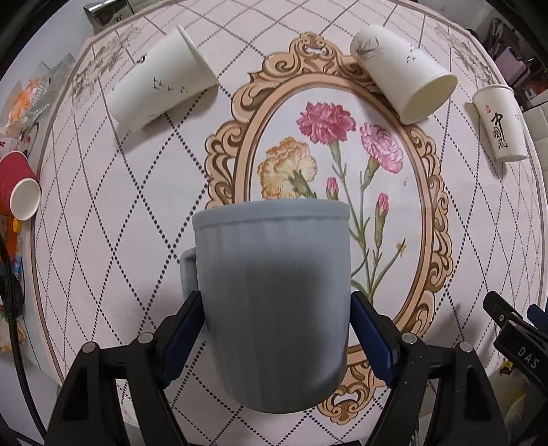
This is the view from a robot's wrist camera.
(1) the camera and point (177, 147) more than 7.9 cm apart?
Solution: Yep
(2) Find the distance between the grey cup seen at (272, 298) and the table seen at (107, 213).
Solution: Around 18.3 cm
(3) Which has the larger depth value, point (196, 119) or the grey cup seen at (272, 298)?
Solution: Point (196, 119)
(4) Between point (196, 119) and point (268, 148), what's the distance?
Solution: Around 7.3 cm
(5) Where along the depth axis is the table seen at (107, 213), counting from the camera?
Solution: Around 16.4 cm
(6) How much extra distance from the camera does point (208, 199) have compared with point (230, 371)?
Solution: Around 7.3 cm
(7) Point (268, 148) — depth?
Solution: Around 16.4 cm
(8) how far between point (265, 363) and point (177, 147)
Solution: Around 17.2 cm
